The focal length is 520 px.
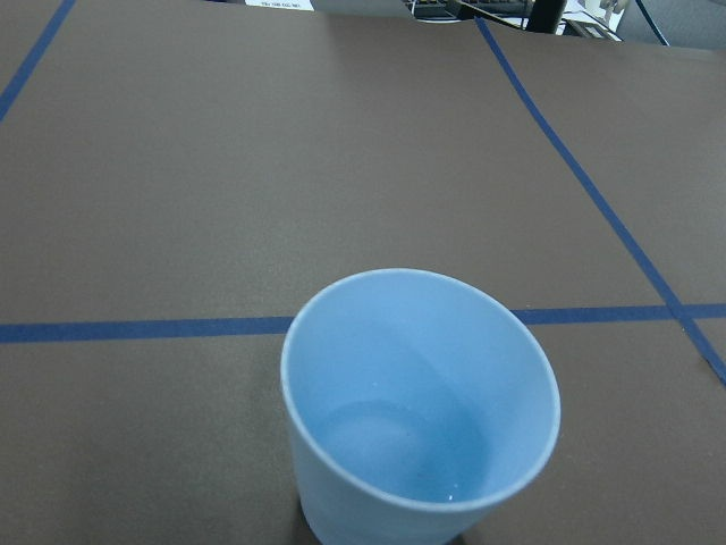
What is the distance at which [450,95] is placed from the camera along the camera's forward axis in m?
0.442

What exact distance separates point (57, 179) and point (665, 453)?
1.124ft

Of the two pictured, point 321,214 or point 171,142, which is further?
point 171,142

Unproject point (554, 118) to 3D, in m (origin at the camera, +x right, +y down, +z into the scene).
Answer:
(0.161, -0.128, 0.441)

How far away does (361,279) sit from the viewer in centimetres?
16.4

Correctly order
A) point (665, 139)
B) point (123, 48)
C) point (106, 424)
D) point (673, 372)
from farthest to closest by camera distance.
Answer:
point (665, 139), point (123, 48), point (673, 372), point (106, 424)

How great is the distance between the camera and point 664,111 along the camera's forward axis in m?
0.486

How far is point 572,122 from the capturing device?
17.44 inches

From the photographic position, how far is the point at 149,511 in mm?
185

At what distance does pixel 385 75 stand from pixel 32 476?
38.1 cm

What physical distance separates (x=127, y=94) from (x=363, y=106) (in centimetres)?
17.1

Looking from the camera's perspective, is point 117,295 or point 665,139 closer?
point 117,295

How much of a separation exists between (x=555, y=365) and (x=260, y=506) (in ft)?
0.506

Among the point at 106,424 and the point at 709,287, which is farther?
the point at 709,287

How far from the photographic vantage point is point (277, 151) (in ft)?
1.142

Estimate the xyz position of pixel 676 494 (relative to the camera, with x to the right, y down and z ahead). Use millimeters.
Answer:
(133, 95, 221)

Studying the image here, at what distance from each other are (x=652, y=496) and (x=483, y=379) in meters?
0.108

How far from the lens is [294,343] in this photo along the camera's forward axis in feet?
0.485

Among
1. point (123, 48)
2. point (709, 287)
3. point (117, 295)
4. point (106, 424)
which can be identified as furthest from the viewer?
point (123, 48)

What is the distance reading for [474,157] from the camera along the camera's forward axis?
0.381 meters

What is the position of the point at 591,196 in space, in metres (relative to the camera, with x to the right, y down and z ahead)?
(0.161, -0.052, 0.368)

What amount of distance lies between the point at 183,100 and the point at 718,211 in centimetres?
39.6

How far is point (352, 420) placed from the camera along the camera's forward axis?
20.8 centimetres
